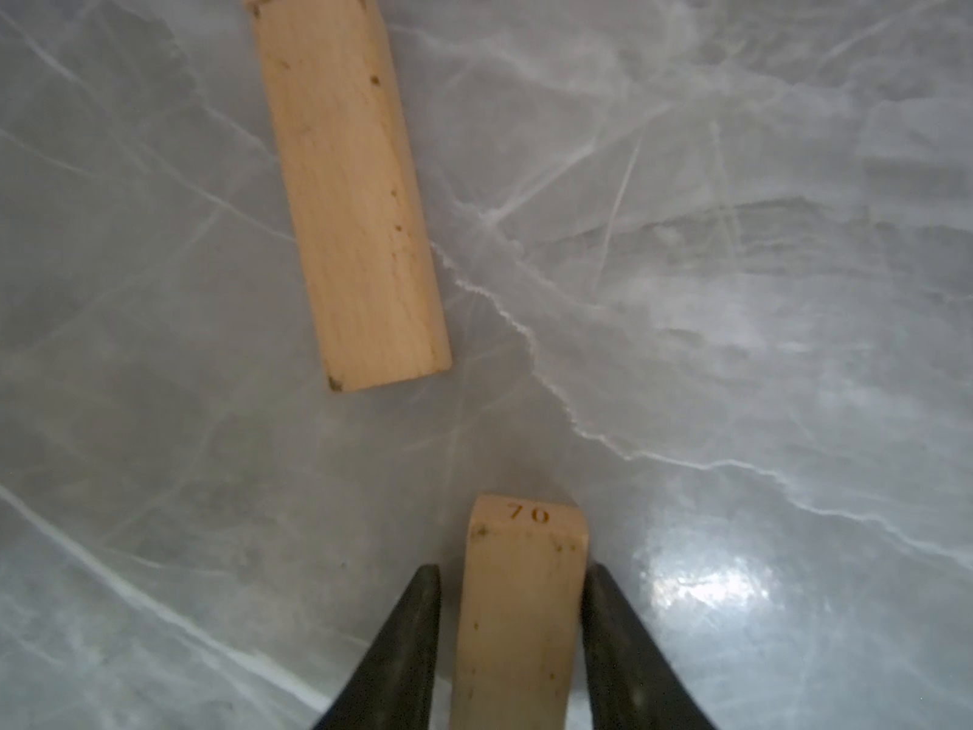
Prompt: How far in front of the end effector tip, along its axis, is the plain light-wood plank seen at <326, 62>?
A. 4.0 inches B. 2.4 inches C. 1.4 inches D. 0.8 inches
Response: C

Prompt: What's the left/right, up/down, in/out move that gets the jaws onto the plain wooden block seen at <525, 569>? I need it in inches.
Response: 0.1 inches right, 0.6 inches up, 0.2 inches back

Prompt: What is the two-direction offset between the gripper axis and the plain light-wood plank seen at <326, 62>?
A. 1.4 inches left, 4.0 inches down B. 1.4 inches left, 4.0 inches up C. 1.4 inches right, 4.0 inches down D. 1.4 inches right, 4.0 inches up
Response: B

